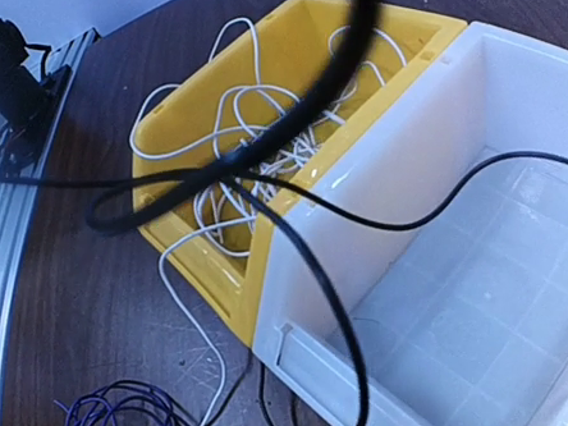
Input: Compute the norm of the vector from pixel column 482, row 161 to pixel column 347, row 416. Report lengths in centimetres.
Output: 15.6 centimeters.
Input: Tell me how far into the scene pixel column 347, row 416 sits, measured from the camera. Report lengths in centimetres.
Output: 14.1 centimeters.
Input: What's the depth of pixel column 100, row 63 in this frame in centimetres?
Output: 51.4 centimeters.
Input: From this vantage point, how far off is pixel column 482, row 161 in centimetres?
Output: 22.2 centimeters.
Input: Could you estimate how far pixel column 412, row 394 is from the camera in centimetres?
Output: 17.2 centimeters.
